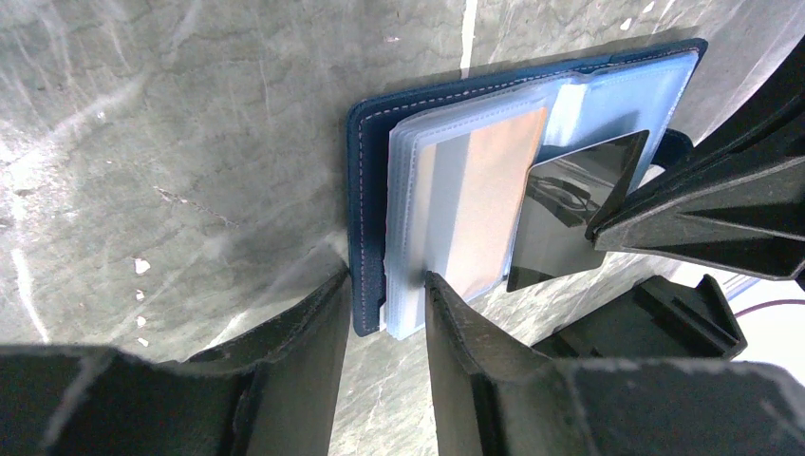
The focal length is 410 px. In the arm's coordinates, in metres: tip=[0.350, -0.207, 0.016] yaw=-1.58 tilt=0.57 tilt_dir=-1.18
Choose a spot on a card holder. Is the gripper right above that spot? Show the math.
Card holder: pixel (378, 113)
Where the gripper would land: (384, 278)
Offset right in the image ≈ 0.000 m
Offset up in the image ≈ 0.063 m
Image right, in the arm's axes = (cos(yaw), sin(yaw)) = (cos(-1.58), sin(-1.58)) = (-0.009, -1.000)
Image up, in the arm's axes = (-sin(yaw), cos(yaw)) = (1.000, -0.009)
Move = offset right × image right + offset up × image up = 0.000 × (-0.009, -1.000) + 0.063 × (1.000, -0.009) = (0.063, -0.001) m
Goal = tip + move = (0.350, -0.207) + (0.063, -0.001) = (0.413, -0.208) m
Distance to move = √(0.063² + (-0.001)²) = 0.063 m
Lined up (within 0.02 m)? 0.063 ≥ 0.02, so no
